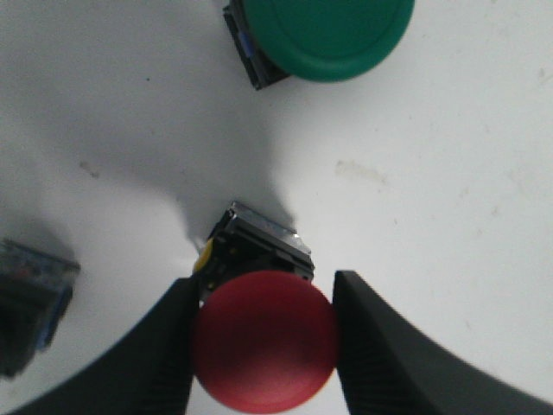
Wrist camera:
> whats closer to the camera point (416, 306) or point (117, 85)
Point (117, 85)
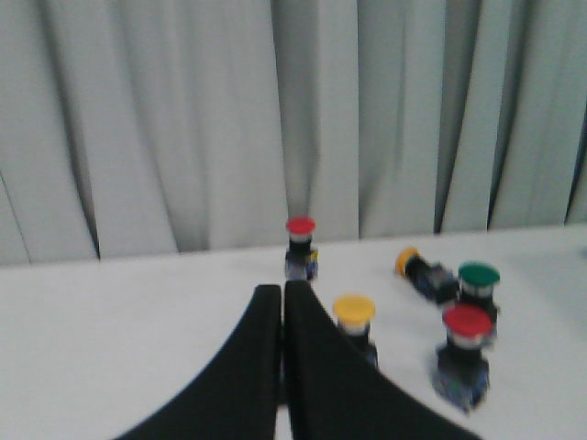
> whats closer to the camera point (560, 407) or point (478, 40)
Point (560, 407)
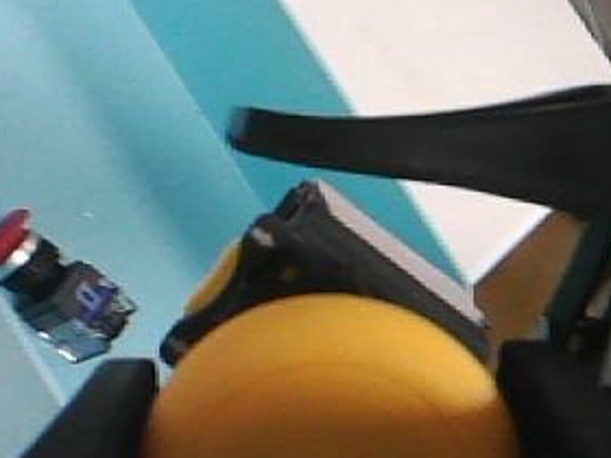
> whats closer to the camera point (609, 269) or point (607, 22)
Point (609, 269)
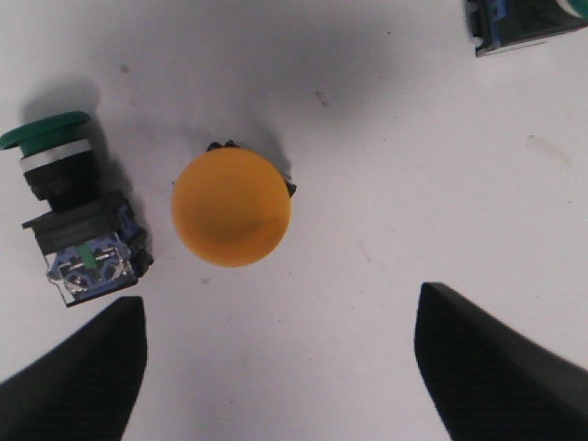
> whats closer to the camera point (411, 259) or point (75, 215)
Point (75, 215)
